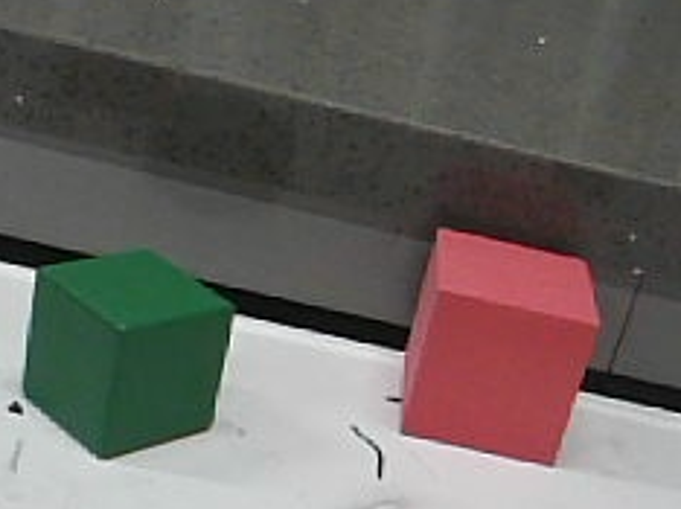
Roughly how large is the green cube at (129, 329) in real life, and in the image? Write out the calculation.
Real size ≈ 7.1 cm
Edges: (113, 454), (140, 252)
Size in pixels = √((140 − 113)² + (454 − 252)²) = 204 px
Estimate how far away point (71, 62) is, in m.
0.540
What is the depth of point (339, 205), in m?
0.562
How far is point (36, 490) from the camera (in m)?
0.440
